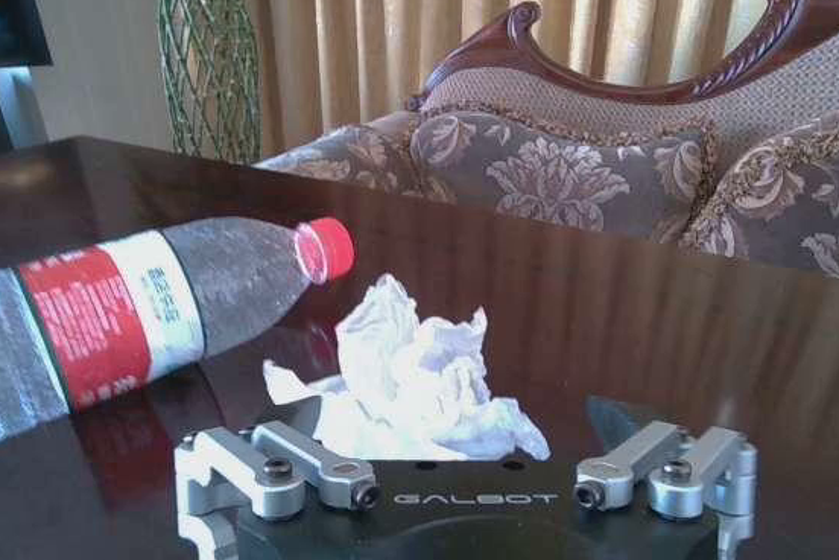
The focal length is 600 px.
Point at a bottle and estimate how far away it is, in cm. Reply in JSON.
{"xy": [56, 335], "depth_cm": 22.0}
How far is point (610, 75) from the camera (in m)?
1.976
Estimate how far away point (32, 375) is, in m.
0.217
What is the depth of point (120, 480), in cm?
21.6
